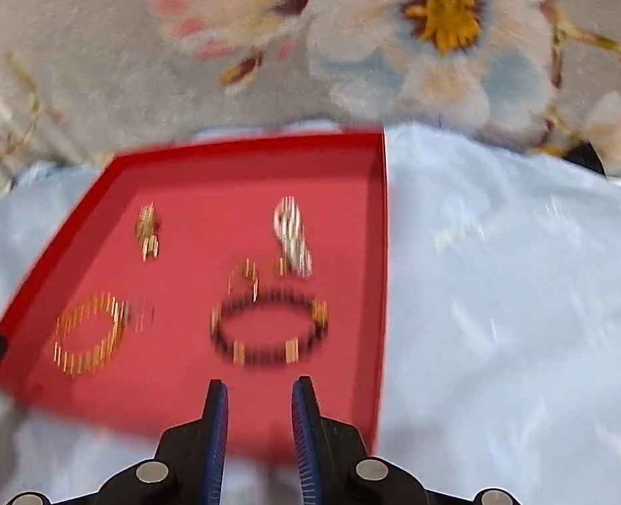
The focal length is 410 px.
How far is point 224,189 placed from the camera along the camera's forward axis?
0.359m

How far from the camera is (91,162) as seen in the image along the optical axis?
0.497 meters

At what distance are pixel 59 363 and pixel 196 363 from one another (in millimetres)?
107

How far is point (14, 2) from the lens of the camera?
12.27 inches

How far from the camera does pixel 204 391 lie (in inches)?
8.80

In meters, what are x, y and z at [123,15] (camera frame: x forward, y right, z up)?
(0.333, -0.176, 0.244)

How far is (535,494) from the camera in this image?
0.161 meters

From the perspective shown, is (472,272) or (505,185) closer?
(472,272)

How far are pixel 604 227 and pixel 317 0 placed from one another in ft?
0.958

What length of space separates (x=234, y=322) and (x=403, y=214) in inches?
5.82

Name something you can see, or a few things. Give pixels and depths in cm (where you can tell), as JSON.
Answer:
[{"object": "pearl bracelet", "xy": [293, 236]}, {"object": "red tray", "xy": [97, 191], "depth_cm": 32.2}, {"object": "gold watch", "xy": [148, 231], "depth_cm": 32.0}, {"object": "black bead bracelet", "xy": [269, 332]}, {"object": "gold ring", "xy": [244, 276]}, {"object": "silver ring", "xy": [140, 312]}]

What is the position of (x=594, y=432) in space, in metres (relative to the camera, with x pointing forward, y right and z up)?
(0.179, 0.168, -0.096)

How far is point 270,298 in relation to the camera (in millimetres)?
264

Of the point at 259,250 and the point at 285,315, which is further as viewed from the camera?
the point at 259,250

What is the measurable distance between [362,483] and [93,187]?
331mm

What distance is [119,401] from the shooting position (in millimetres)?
221

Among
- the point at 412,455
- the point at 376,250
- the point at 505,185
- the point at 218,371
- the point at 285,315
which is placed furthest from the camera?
the point at 505,185

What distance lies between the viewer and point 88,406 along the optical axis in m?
0.219
